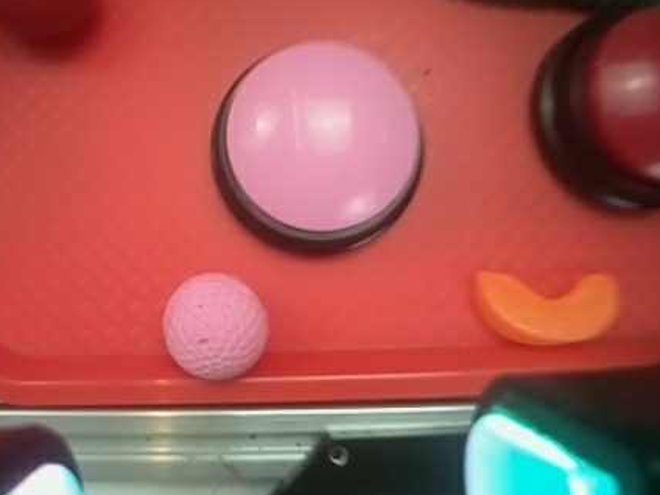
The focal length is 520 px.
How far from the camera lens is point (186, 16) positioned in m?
0.225

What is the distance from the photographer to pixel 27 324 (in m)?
0.207

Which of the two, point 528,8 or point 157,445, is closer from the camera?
point 157,445

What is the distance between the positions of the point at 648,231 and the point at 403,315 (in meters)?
0.120

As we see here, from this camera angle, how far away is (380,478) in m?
0.195

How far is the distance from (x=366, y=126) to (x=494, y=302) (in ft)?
0.298

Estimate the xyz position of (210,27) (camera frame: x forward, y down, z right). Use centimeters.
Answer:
(22.5, -9.8, -5.2)

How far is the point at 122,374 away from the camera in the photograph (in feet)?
0.658

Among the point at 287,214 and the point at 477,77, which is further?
the point at 477,77

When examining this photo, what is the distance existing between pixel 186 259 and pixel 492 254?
13.3 cm

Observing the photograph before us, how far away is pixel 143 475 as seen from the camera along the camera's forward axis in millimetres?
200

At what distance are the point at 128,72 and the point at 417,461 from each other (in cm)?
20.3

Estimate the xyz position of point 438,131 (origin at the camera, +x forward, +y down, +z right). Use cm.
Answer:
(23.2, -5.1, 4.8)

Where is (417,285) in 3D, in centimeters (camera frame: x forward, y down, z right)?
(22.6, 1.6, 3.8)

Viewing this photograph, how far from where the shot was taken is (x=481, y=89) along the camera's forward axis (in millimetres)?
236

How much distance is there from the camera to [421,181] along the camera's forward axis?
0.753 feet

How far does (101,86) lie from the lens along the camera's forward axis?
219 mm

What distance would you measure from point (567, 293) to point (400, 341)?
0.077 m

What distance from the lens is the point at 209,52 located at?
22.5cm

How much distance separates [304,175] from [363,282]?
58 millimetres
